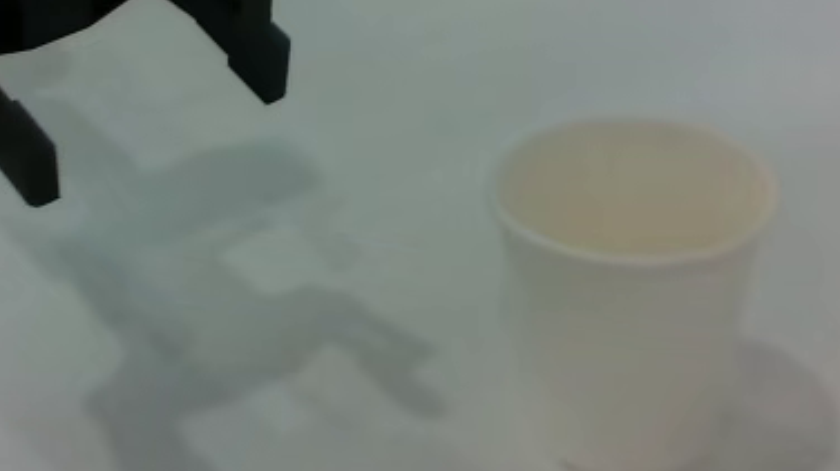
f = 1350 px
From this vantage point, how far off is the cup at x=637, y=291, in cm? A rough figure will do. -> Approximately 34 centimetres.
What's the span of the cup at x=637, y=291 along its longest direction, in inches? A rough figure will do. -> Approximately 4 inches.
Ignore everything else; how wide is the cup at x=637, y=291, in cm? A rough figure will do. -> Approximately 6 centimetres.
